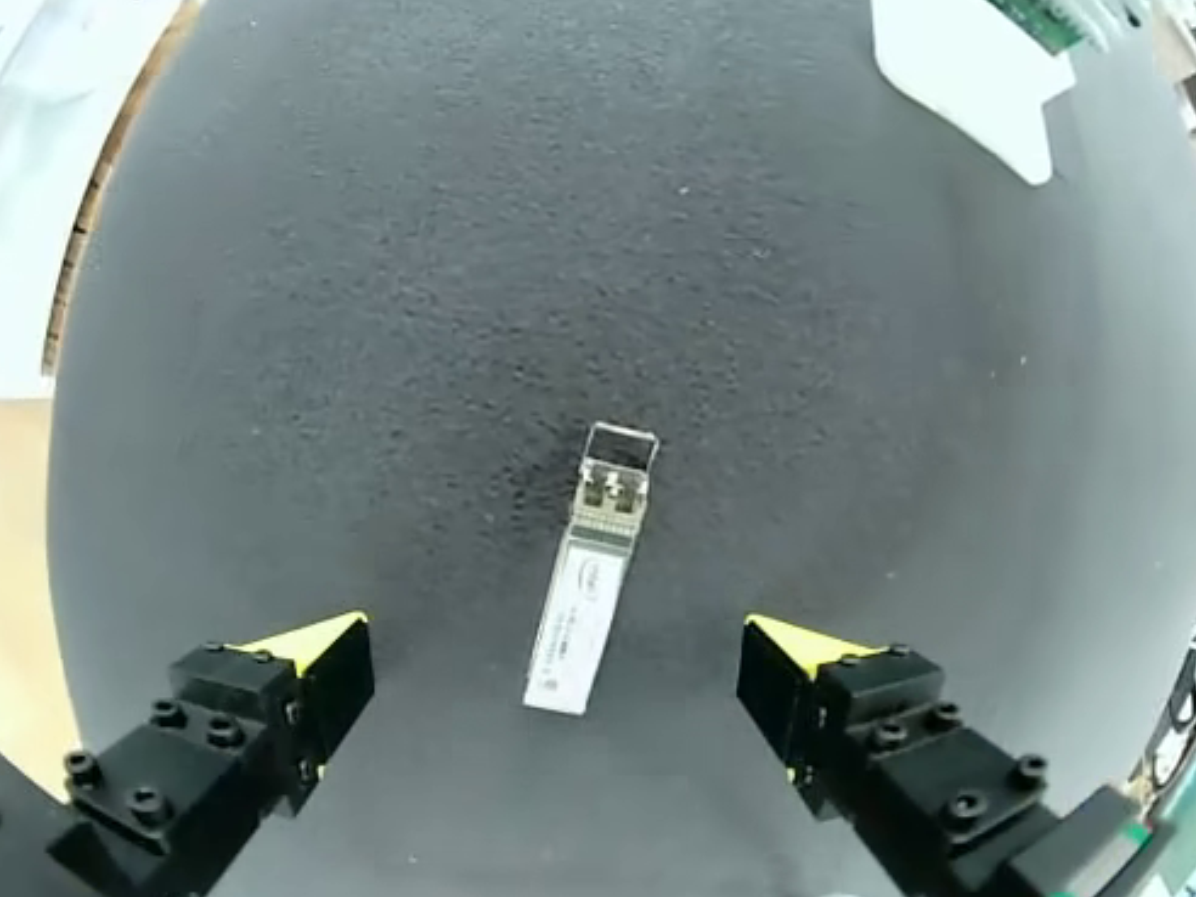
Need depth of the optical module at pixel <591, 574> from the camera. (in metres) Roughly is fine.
0.10 m
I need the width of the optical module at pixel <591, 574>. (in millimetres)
15 mm
